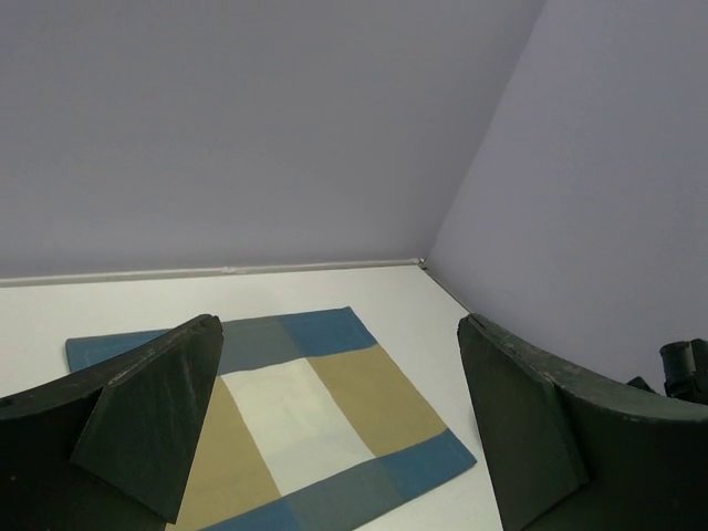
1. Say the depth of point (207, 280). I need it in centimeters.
Approximately 78.6 centimeters.
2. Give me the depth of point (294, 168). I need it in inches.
Approximately 31.6 inches.
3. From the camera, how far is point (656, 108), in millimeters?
Approximately 733 millimeters.
